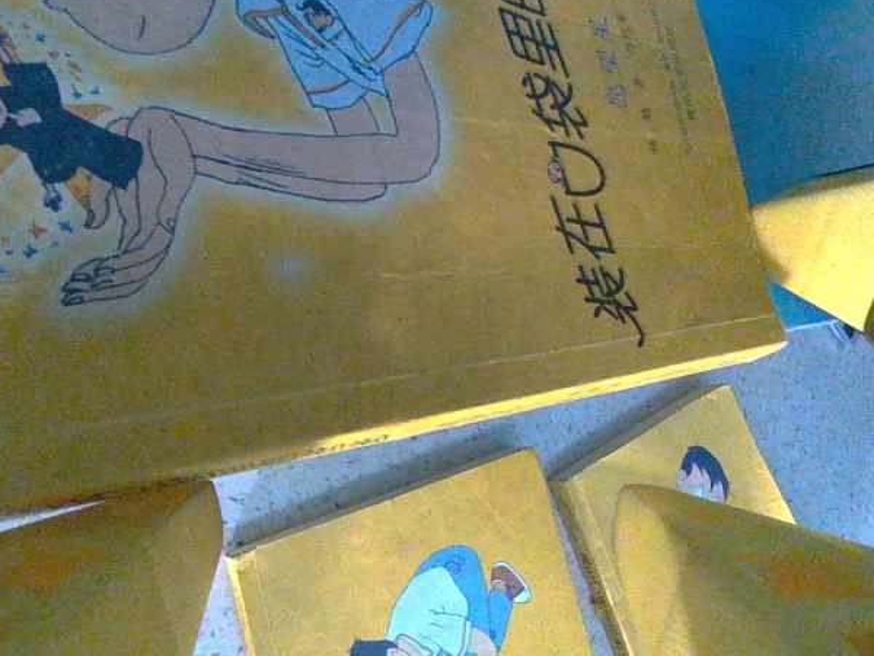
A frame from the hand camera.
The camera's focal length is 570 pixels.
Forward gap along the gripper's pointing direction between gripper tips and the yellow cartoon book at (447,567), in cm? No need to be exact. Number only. 10
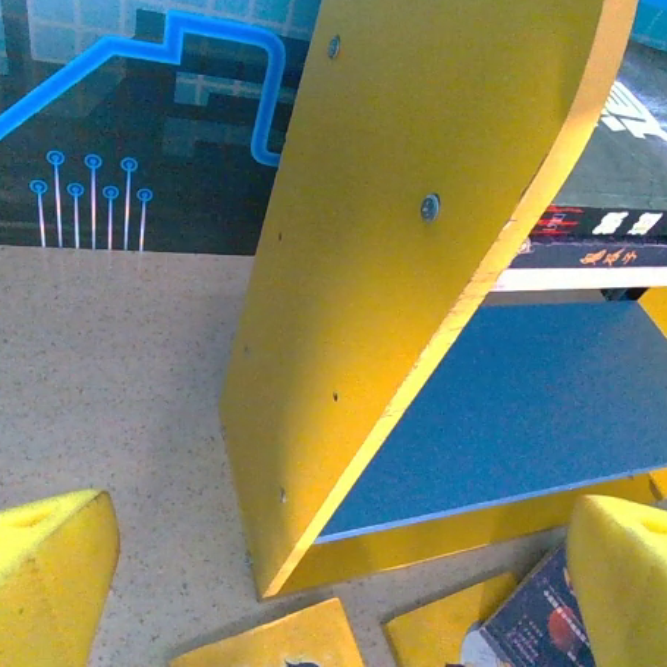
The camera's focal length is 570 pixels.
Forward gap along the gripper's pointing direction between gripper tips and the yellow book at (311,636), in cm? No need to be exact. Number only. 22
